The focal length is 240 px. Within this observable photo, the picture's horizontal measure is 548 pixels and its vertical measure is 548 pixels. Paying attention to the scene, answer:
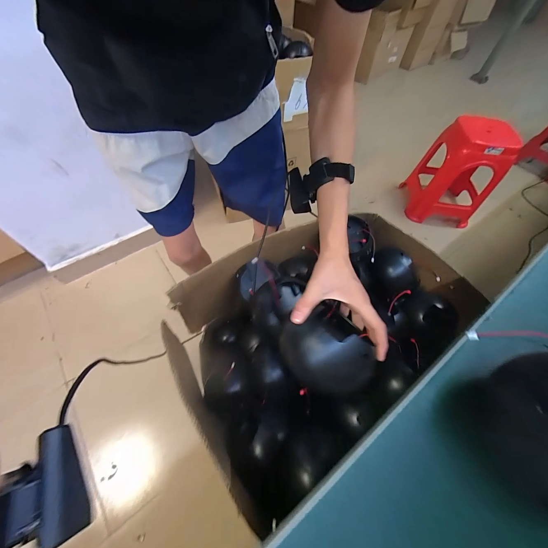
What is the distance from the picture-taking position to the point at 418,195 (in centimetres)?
142.3

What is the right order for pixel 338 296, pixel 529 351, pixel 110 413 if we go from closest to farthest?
1. pixel 529 351
2. pixel 338 296
3. pixel 110 413

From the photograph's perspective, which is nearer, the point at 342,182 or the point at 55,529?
the point at 55,529

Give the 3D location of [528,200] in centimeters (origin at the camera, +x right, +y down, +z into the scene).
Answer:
(173.4, -50.4, 164.8)

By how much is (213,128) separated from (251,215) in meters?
0.22

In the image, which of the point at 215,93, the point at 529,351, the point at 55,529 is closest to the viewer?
the point at 55,529

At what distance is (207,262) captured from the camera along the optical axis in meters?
0.82

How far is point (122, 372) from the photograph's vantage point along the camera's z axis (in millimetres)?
922

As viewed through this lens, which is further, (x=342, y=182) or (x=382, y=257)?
(x=382, y=257)

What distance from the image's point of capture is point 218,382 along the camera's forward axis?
573 mm

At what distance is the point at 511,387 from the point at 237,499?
0.35 meters

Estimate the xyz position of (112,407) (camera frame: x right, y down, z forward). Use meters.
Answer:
(-0.563, 0.465, 0.844)

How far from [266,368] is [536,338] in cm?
38.9

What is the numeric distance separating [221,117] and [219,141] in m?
0.06

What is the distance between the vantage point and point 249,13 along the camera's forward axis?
1.106ft

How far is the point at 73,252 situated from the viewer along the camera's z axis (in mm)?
1016

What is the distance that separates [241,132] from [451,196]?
1.65 metres

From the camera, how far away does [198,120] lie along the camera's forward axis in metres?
0.42

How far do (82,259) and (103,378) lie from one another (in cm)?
52.6

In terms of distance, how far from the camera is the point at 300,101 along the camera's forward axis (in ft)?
3.00

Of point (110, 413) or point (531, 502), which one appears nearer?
point (531, 502)

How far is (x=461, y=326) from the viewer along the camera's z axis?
1.795 feet

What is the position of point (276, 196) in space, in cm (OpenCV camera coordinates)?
(0.6, -19.1, 59.4)
